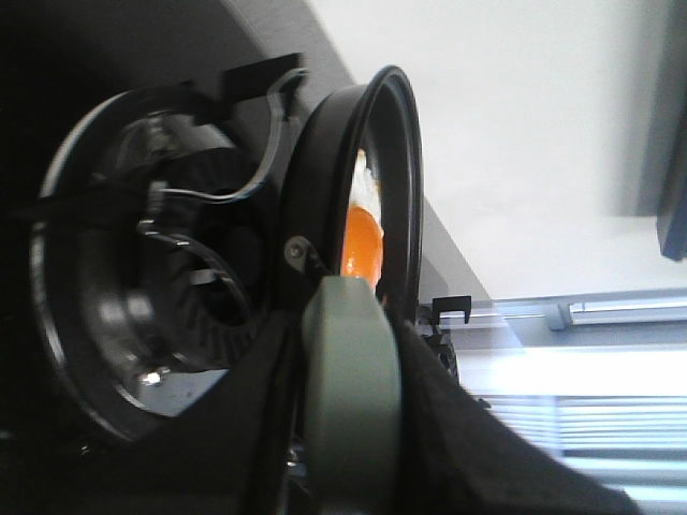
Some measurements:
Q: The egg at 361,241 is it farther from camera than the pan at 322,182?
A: Yes.
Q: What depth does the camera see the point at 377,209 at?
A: ~344 mm.
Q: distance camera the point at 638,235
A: ~870 mm.
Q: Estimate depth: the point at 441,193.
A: ~769 mm.
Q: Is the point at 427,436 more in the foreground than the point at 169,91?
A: Yes.
